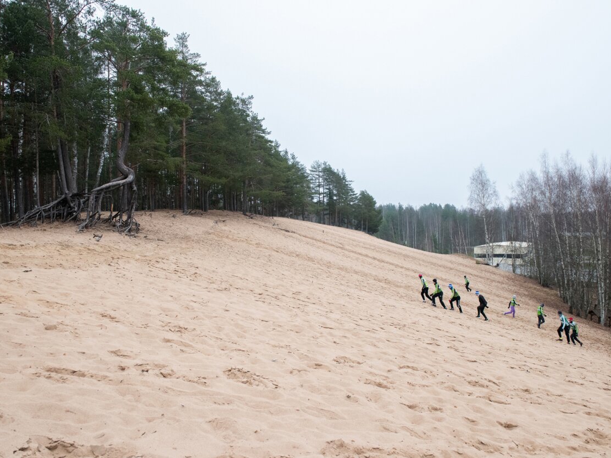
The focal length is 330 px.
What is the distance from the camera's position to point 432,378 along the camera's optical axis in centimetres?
609

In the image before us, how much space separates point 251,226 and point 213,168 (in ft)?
20.2

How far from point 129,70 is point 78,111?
360 cm

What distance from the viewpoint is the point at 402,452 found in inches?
145

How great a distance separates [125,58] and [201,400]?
19898 millimetres

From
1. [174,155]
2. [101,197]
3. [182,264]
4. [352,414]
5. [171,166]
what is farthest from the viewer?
[174,155]

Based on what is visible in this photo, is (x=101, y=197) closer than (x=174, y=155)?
Yes

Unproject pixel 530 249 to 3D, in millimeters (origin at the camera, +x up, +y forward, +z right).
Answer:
(-2281, 37222, 25400)

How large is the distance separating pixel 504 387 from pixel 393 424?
130 inches

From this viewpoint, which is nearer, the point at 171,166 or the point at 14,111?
the point at 14,111

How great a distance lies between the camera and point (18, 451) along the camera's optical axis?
277 cm

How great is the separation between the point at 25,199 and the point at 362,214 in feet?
189

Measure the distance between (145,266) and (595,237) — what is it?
2754cm

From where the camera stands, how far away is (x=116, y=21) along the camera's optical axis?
21591 millimetres

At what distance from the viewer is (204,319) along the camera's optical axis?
725 centimetres

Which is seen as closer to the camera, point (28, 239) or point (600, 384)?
point (600, 384)

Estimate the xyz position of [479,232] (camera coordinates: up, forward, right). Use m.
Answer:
(-0.66, 71.13, 37.66)

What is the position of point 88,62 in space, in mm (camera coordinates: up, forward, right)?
(10371, 20644, -13558)

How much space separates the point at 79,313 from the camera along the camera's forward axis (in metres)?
6.20

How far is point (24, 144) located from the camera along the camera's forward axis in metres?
20.6

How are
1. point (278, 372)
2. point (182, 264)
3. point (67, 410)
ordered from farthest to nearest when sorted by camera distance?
point (182, 264)
point (278, 372)
point (67, 410)

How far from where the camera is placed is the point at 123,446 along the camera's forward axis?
3.10 meters

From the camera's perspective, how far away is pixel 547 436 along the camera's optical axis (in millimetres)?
4690
